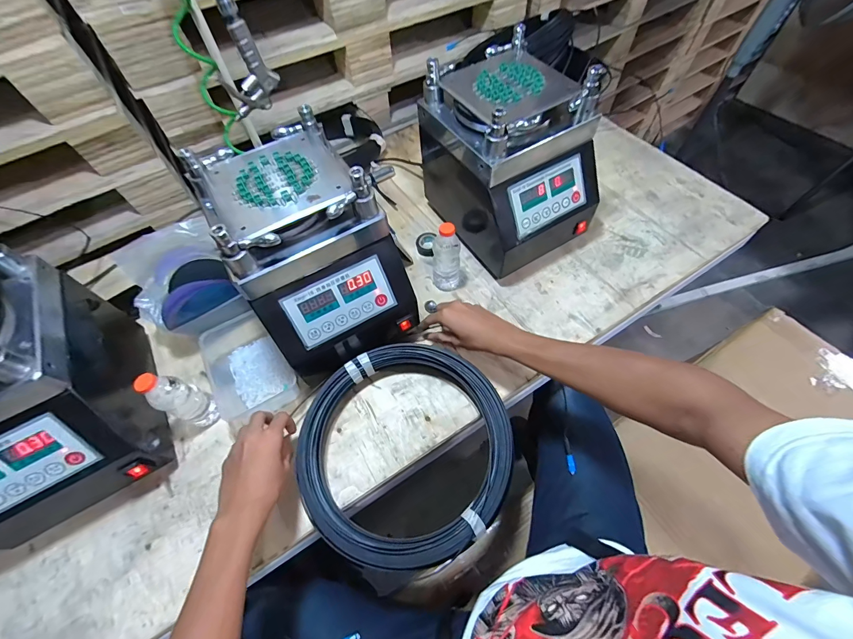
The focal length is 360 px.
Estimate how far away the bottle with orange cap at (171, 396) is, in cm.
55.2
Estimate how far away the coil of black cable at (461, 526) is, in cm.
53.4
